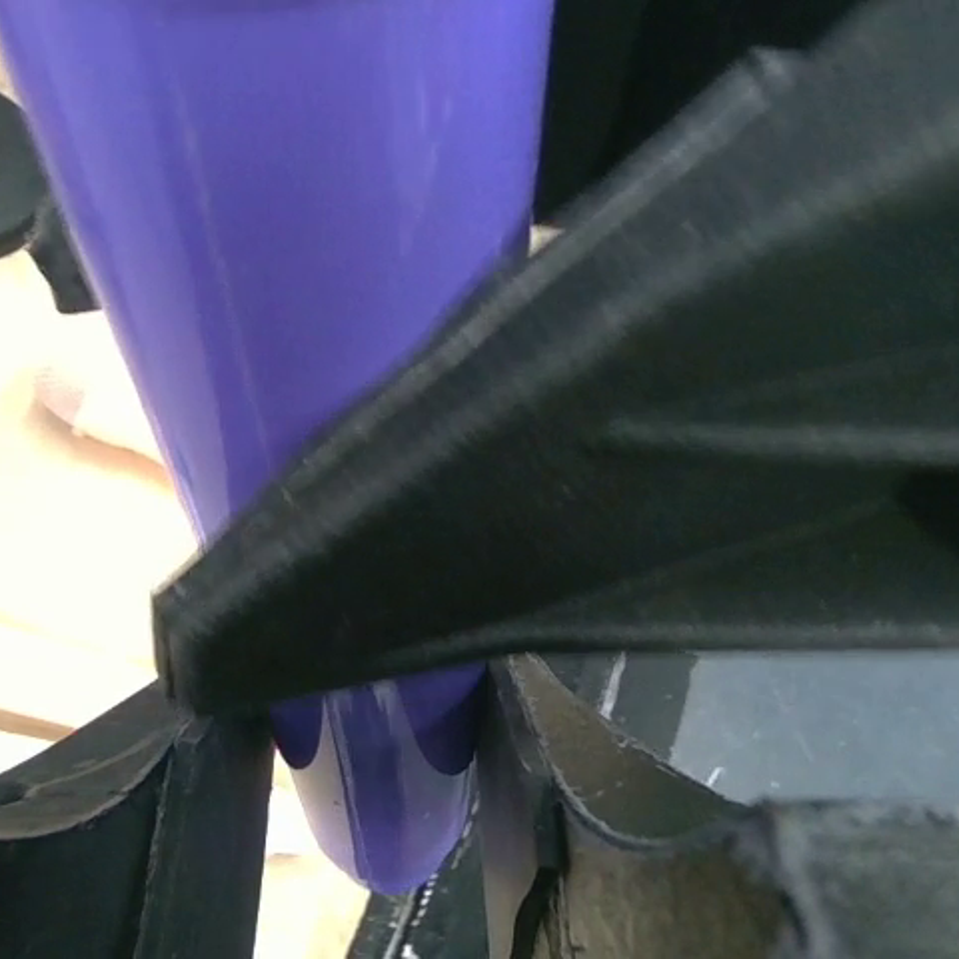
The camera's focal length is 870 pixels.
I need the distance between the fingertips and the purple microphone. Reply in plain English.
Distance from the claw tips to the purple microphone is estimated at 0.106 m.
